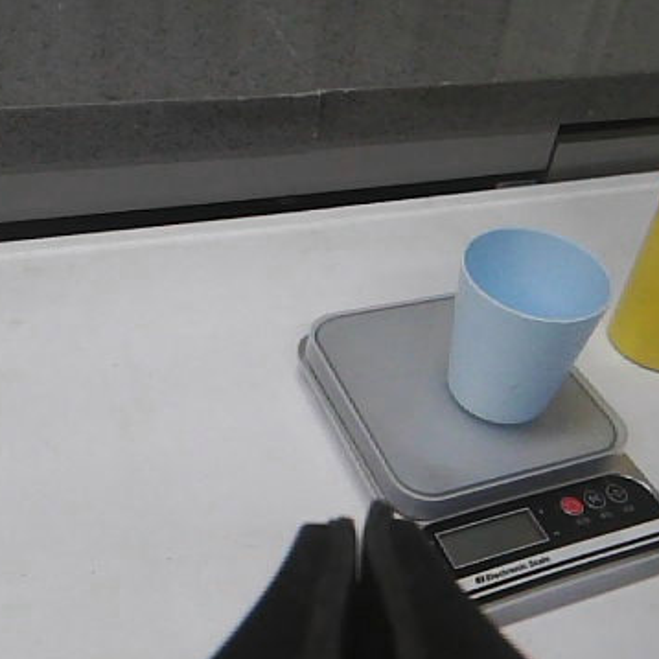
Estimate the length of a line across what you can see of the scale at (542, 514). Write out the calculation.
Actual size ≈ 20.7 cm
Opposite edges: (362, 309), (616, 584)
Size in the image = √((616 - 362)² + (584 - 309)²) = 374 px
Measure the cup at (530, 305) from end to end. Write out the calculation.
Actual size ≈ 10.1 cm
Opposite edges: (506, 423), (546, 232)
Size in the image = √((546 - 506)² + (423 - 232)²) = 195 px
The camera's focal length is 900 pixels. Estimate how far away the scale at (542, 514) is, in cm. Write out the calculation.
Distance from the camera = focal length · actual size / size in the image = 900 · 20.7 / 374 = 49.8 cm
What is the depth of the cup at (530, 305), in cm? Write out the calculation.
Distance from the camera = focal length · actual size / size in the image = 900 · 10.1 / 195 = 46.6 cm
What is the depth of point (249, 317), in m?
0.574
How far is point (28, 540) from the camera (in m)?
0.432
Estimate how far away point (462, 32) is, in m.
0.716
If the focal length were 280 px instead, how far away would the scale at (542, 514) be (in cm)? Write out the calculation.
Distance from the camera = focal length · actual size / size in the image = 280 · 20.7 / 374 = 15.5 cm
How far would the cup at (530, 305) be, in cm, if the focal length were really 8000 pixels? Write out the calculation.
Distance from the camera = focal length · actual size / size in the image = 8000 · 10.1 / 195 = 414.4 cm
